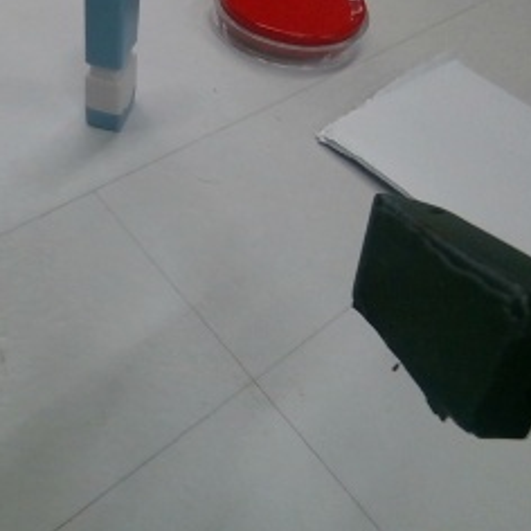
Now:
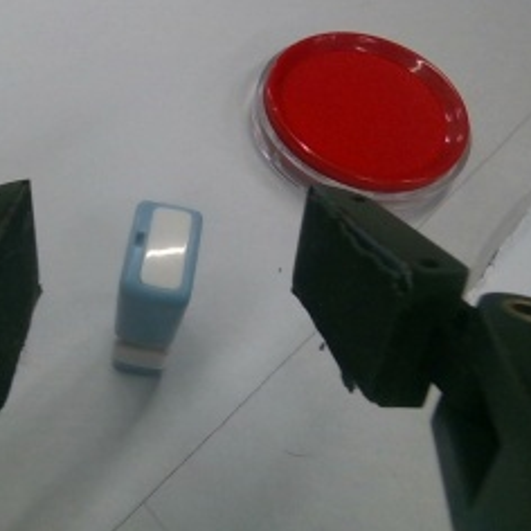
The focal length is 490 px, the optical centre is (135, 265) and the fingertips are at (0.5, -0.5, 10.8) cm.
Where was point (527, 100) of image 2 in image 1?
[426, 17]
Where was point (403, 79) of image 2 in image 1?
out of view
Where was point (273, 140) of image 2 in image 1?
[221, 12]
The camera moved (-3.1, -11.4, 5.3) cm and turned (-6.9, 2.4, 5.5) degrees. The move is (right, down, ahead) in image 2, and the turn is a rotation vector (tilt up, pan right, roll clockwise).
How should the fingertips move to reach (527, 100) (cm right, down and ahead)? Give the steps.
Match in image 1: (426, 17)
Lens distortion: small
Without the rotation = (426, 17) rotated by (6.9, -2.4, -5.5) degrees = (390, -83)
Disparity in y = -83 - 100 = -183 px
Pixels from centre = -83 - 265 = -348 px
Depth = (focal length × move down - pixels from centre × move ahead) / disparity = (490 × (-11.4) - (-348) × 5.3) / (-183) = (-5586 - (-1844.4)) / (-183) = -3741.6 / (-183) = 20.4 cm
Right of the camera ≈ 16.5 cm
Down from the camera ≈ -7.0 cm
Offset = (right, down, depth) - fingertips = (16.5, -7.0, 20.4) - (0.5, -0.5, 10.8) = (16.0, -6.5, 9.6) cm
Between the fingers? no
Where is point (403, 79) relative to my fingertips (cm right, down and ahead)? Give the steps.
Match in image 1: out of view, so can't triangulate
Estimated depth ≈ 18.8 cm
Right of the camera = (x - centre x) × depth / focal length = (403 - 135) × 18.8 / 490 = 10.3 cm
Down from the camera = (y - centre y) × depth / focal length = (79 - 265) × 18.8 / 490 = -7.1 cm
Offset = (right, down, depth) - fingertips = (10.3, -7.1, 18.8) - (0.5, -0.5, 10.8) = (9.8, -6.6, 8.0) cm
Between the fingers? no
